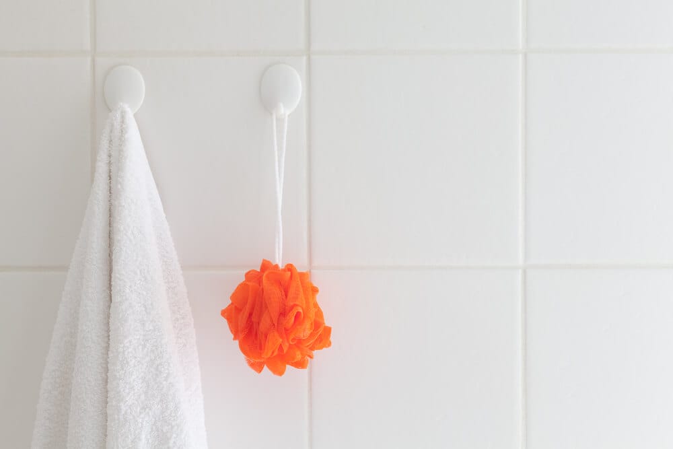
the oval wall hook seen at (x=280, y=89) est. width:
4.0 centimetres
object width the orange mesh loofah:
9.5 centimetres
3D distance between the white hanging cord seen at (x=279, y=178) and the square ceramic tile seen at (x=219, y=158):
6.3 centimetres
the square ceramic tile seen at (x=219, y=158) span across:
21.3 centimetres
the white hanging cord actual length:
15.2 centimetres
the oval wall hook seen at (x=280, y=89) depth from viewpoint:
67.0 centimetres
